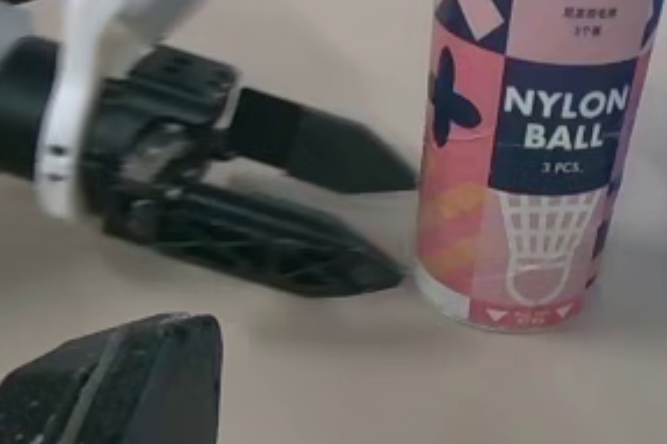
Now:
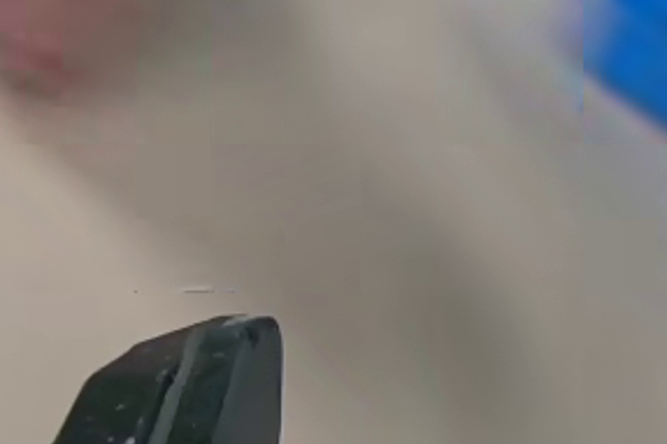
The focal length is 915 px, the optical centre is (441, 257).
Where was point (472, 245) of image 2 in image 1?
out of view
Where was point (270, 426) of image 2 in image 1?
on the gripper
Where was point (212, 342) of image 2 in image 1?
on the gripper
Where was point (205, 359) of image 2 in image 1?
on the gripper
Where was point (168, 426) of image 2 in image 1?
on the gripper
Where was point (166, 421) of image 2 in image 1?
on the gripper
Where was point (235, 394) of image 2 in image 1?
on the gripper
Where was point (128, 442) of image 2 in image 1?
on the gripper
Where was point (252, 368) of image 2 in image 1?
on the gripper
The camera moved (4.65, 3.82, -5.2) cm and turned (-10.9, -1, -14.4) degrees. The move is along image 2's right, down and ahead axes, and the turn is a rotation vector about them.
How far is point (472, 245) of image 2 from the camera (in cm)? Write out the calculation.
In image 1: out of view, so can't triangulate
Estimated depth: about 30.5 cm
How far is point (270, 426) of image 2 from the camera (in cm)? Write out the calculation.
In image 1: it moves with the camera, so can't triangulate
Estimated depth: about 9.0 cm
